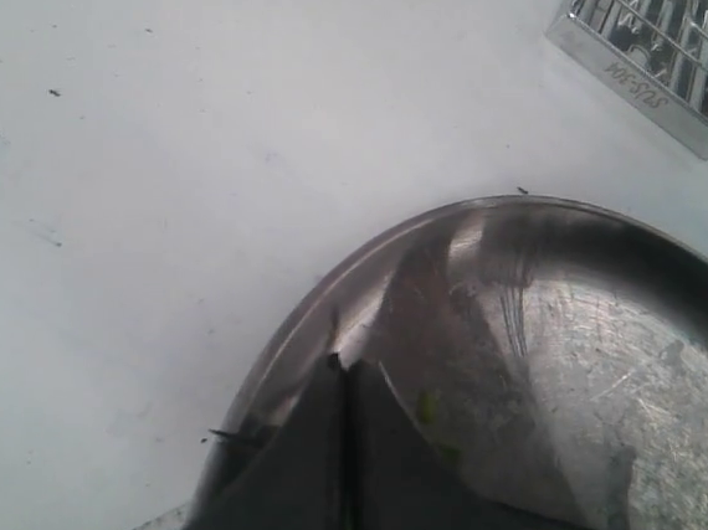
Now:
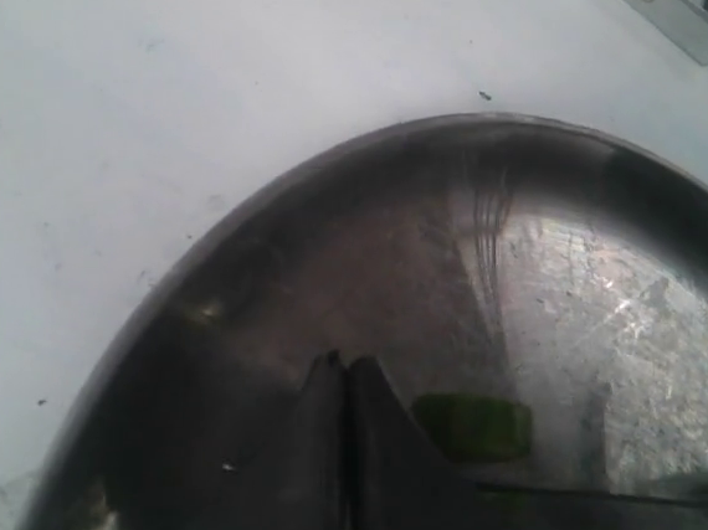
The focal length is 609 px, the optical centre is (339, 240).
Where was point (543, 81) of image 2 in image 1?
[569, 177]
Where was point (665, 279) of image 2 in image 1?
[680, 342]
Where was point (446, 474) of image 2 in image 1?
on the gripper
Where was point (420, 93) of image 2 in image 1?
[470, 190]
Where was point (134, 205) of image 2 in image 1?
[260, 285]
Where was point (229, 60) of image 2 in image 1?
[323, 169]
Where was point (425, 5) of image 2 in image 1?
[470, 118]
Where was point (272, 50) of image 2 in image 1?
[355, 159]
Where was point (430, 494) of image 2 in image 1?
on the gripper
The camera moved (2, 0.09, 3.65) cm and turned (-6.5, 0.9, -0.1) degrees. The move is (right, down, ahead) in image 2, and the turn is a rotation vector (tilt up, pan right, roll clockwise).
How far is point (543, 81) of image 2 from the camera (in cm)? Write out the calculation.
Match in image 1: (569, 177)
Lens distortion: small
With the camera's turn undone = (569, 177) rotated by (6.5, -0.9, 0.1) degrees = (562, 107)
Parallax in y = 107 - 81 = 26 px
Pixels from centre = 107 - 240 = -133 px
Depth = (focal length * move down - pixels from centre * move ahead) / parallax = (609 * 0.09 - (-133) * 3.65) / 26 = (54.81 - (-485.45)) / 26 = 540.26 / 26 = 20.8 cm
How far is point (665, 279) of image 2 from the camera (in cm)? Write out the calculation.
Match in image 1: (680, 342)
Lens distortion: small
With the camera's turn undone = (680, 342) rotated by (6.5, -0.9, 0.1) degrees = (663, 272)
Parallax in y = 272 - 279 = -7 px, too small to triangulate
Estimated depth ≈ 19.5 cm
